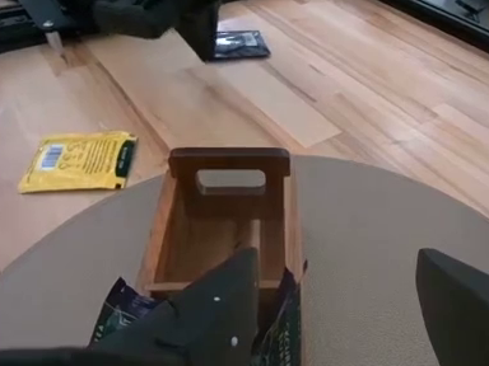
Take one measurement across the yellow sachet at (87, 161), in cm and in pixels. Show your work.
Actual span ≈ 7.4 cm
Opposite edges: (31, 164), (131, 159)
Apparent span = √((131 − 31)² + (164 − 159)²) = 100 px
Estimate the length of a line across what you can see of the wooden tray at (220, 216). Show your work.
Actual span ≈ 7.8 cm
Opposite edges: (157, 212), (299, 237)
Apparent span = √((299 − 157)² + (237 − 212)²) = 144 px
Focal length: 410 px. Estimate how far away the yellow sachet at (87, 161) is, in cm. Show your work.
Distance from the camera = focal length × actual span ÷ apparent span = 410 × 7.4 ÷ 100 = 30.3 cm
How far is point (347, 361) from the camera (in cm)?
22.2
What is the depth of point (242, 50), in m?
0.46
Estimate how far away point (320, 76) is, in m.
0.43
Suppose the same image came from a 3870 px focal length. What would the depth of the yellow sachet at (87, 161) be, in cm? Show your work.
Distance from the camera = focal length × actual span ÷ apparent span = 3870 × 7.4 ÷ 100 = 286.4 cm
